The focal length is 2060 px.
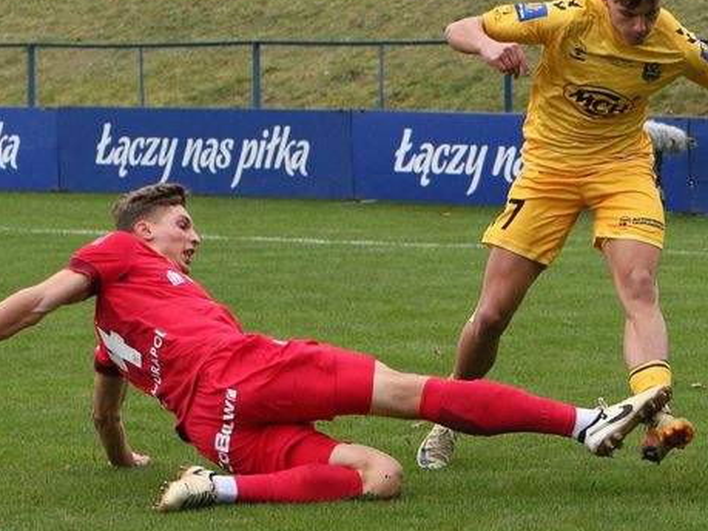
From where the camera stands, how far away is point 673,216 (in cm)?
2156

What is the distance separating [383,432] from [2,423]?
1750mm

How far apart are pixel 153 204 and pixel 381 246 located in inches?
411

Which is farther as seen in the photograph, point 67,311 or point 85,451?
point 67,311

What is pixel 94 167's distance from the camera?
2630 cm

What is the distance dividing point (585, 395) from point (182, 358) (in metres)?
3.02

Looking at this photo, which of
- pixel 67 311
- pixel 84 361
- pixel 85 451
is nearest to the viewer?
pixel 85 451

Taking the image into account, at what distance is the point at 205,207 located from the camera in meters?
23.3

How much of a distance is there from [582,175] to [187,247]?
5.60ft

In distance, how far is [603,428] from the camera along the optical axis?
24.4 ft

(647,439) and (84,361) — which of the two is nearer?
(647,439)

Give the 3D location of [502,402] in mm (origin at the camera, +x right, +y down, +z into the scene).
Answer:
(536, 494, 7459)

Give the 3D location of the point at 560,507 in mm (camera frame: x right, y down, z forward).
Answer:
(751, 877, 7496)

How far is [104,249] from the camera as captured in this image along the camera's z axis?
25.6 feet

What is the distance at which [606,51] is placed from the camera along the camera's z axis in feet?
27.2

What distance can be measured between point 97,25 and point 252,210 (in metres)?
13.5

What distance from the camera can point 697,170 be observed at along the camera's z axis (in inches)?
855

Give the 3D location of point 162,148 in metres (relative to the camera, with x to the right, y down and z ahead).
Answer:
(-2.38, -1.45, 25.71)

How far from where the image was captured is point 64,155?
26606mm

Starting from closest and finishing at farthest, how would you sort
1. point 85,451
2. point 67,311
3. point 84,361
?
1. point 85,451
2. point 84,361
3. point 67,311

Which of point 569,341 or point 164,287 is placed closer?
point 164,287

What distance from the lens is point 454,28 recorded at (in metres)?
8.24

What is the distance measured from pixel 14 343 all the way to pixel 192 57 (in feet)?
63.4
